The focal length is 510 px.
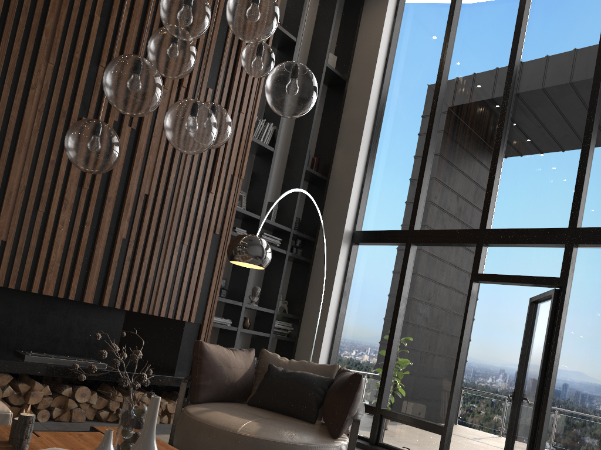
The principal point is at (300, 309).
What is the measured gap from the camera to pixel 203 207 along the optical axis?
5220 mm

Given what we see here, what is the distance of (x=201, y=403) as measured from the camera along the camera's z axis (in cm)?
410

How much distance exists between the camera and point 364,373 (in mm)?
6089

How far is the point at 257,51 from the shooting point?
2441mm

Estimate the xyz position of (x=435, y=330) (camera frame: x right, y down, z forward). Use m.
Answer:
(1.46, 0.24, 5.54)

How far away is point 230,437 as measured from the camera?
341cm

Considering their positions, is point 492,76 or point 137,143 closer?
point 137,143

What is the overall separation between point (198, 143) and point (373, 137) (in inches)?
185

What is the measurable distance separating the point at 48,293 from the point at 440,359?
3.82 metres

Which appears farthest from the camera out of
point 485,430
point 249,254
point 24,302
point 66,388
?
point 485,430

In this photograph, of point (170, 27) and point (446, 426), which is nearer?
point (170, 27)

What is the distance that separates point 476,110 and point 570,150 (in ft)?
4.00

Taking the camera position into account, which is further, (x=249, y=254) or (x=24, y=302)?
(x=24, y=302)

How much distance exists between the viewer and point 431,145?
19.5 feet

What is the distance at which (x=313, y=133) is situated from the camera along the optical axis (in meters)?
6.88

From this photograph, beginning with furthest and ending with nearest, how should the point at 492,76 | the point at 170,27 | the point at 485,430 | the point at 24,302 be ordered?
the point at 485,430 → the point at 492,76 → the point at 24,302 → the point at 170,27

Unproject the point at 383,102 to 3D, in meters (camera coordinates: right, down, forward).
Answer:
(1.07, -2.65, 6.59)

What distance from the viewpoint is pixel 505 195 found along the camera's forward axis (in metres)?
5.27

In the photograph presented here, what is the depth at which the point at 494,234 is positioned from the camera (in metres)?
5.16

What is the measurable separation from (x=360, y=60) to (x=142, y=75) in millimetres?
5396

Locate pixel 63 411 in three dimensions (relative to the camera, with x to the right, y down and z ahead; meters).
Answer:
(-1.96, 0.85, 4.26)

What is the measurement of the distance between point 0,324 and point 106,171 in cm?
280

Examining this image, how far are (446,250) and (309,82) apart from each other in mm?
3766
